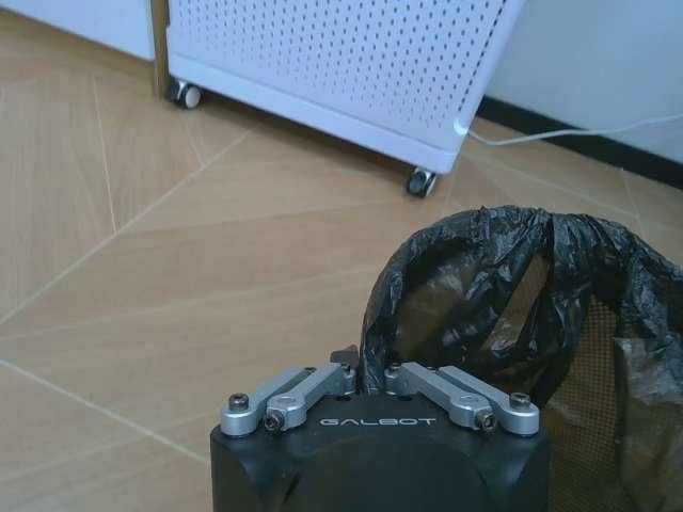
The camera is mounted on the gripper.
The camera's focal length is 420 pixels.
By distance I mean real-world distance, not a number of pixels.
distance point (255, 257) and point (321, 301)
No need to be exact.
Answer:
11 cm
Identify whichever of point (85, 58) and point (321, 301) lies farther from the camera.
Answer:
point (85, 58)
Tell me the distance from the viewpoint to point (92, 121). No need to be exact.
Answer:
73 cm
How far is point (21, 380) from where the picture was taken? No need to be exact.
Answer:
40 cm
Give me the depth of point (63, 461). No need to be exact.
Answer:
36 cm
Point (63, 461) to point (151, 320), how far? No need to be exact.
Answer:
16 cm
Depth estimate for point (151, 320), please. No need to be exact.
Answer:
47 cm
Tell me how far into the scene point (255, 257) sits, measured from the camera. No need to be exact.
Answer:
58 cm
